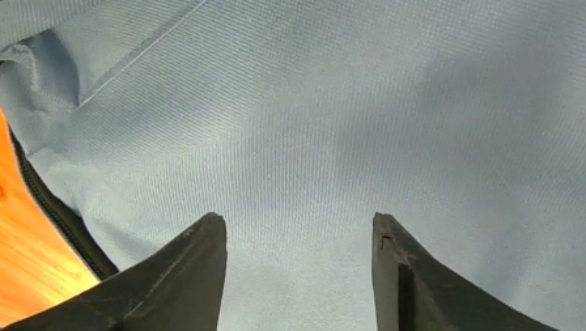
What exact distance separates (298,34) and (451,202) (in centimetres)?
7.3

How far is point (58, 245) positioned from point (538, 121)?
330mm

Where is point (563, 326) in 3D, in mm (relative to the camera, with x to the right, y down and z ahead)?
(91, 54, 186)

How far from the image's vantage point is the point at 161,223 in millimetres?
223

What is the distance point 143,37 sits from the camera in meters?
0.189

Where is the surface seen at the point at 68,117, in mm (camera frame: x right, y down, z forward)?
(-85, -19, 217)

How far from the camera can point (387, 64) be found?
163 millimetres

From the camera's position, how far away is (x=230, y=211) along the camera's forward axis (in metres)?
0.209

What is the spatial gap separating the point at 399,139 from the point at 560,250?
0.066 meters

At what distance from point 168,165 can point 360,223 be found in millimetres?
73

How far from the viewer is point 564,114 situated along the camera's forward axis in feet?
0.513

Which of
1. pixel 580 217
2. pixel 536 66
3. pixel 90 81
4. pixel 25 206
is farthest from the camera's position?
pixel 25 206

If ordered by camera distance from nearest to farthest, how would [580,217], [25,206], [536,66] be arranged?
[536,66] → [580,217] → [25,206]

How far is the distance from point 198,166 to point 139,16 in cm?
5.5

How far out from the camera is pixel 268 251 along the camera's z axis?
21.2 cm

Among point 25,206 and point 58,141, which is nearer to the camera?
point 58,141

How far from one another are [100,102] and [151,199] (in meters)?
0.041

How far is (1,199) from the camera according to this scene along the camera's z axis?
0.397m

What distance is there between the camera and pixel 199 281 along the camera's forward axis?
0.111 m

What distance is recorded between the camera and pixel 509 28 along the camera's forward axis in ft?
0.486

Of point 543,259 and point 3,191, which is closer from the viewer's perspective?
point 543,259

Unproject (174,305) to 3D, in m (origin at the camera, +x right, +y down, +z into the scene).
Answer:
(-0.019, 0.023, 0.094)

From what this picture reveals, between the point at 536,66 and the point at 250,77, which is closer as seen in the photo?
the point at 536,66
